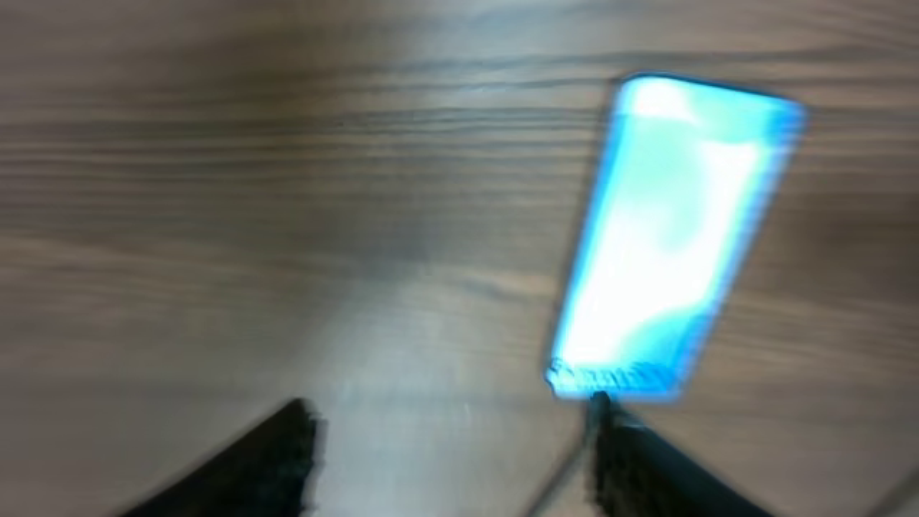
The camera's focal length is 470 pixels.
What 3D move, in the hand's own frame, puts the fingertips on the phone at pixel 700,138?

right: 104 mm, then up: 31 mm, then forward: 133 mm

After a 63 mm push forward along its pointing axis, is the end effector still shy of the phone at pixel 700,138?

yes

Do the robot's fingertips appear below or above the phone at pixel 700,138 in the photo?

below

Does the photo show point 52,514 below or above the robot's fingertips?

below

